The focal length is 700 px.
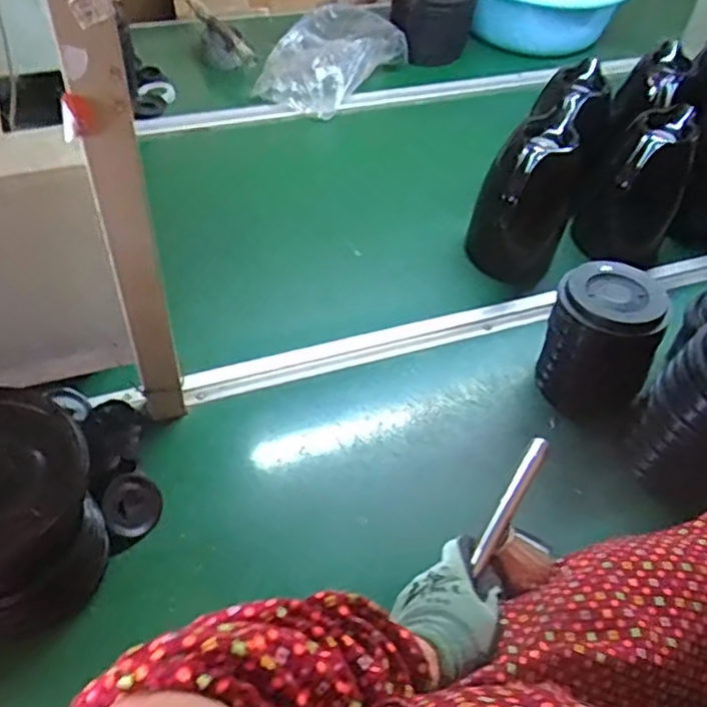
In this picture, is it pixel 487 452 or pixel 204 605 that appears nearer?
pixel 204 605

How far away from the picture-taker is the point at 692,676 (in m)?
0.536

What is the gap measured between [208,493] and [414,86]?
943 mm

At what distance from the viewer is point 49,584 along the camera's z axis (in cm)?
63.5

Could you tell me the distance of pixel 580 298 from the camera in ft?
2.550

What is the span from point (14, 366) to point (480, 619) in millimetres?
523

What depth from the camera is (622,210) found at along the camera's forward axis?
3.356 ft

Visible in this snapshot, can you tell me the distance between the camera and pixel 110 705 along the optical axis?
31.7cm

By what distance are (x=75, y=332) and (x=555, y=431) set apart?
54.4 centimetres

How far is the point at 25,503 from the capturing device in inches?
21.95

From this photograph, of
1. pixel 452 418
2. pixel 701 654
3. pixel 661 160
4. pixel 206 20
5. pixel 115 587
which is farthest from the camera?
pixel 206 20

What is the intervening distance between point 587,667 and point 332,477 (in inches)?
13.72

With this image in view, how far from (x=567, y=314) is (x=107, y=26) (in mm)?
562

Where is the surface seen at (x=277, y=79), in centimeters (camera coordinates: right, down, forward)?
(-13.4, -48.7, 125.1)

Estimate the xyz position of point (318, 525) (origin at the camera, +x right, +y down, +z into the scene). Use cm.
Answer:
(-3.7, 18.5, 75.9)

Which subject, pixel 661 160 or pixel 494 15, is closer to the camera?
pixel 661 160

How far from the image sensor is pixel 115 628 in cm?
64.3

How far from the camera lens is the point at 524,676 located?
0.480 metres

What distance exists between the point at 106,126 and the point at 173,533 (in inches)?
16.02

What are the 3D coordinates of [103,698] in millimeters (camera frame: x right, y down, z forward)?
(-113, 156, 318)

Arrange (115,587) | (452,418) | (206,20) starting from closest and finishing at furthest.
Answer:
(115,587)
(452,418)
(206,20)

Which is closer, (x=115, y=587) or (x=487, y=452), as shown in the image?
(x=115, y=587)

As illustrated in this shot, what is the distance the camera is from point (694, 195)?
1.025 m
